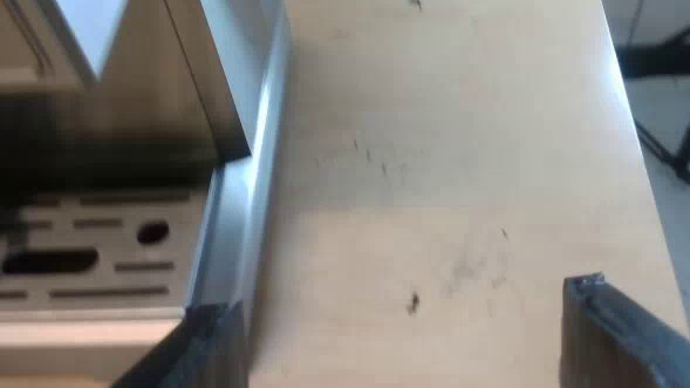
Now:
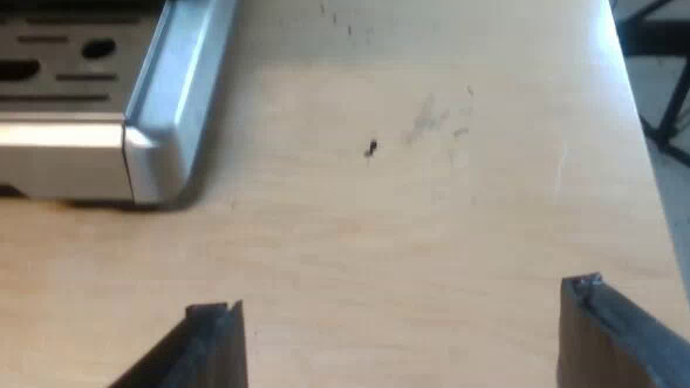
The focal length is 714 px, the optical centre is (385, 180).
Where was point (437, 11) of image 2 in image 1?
[466, 141]
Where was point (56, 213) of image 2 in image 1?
out of view
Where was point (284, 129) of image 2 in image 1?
[328, 285]
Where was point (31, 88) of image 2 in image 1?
[91, 281]
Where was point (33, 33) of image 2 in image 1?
[89, 215]
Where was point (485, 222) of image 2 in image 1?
[529, 384]
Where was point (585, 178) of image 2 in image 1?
hidden
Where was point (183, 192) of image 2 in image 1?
hidden
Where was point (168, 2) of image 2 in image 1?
[214, 176]
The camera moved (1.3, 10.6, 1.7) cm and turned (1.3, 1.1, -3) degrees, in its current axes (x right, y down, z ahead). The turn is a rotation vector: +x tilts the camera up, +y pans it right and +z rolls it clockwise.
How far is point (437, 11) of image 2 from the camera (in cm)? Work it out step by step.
Same point in image 1: (466, 141)
Lens distortion: small
Corrected for the turn = (466, 141) rotated by (-1.3, -1.1, 3) degrees = (454, 161)
Disparity in y = 161 - 11 = 150 px
Pixels from centre = 161 - 180 = -19 px
Depth = (focal length · move down - pixels from centre · move ahead) / disparity = (714 · 10.6 - (-19) · 1.7) / 150 = (7568.4 - (-32.3)) / 150 = 7600.7 / 150 = 50.7 cm
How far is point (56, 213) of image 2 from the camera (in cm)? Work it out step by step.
Same point in image 1: out of view, so can't triangulate
Estimated depth ≈ 39.8 cm
